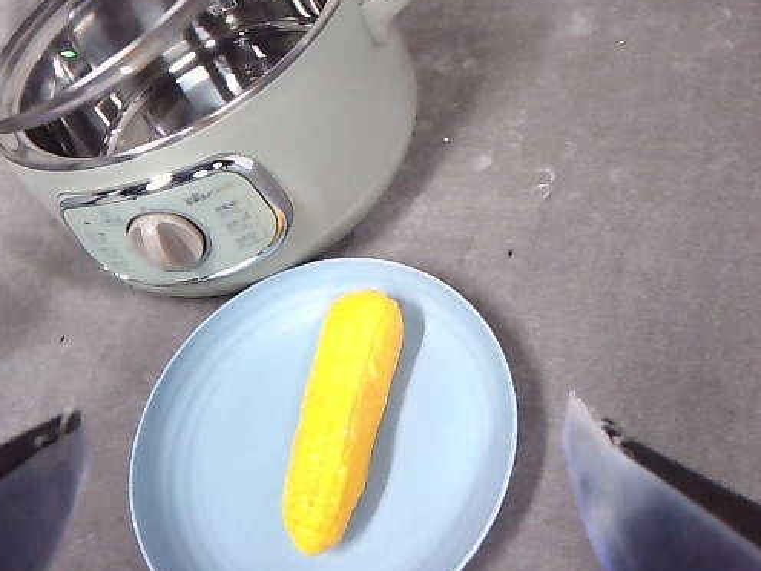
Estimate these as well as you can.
### Check whether the width of the corn is under 0.8 inches.
Nope

### Check the length of the corn. Reply in plain English.
Around 5.2 inches, longest side.

### Looking at this photo, what's the depth of the blue plate? Reply in plain English.
About 12.7 inches from the camera.

### How far is the worktop from me, looking through this camera? Reply in plain English.
The depth is 14.4 inches.

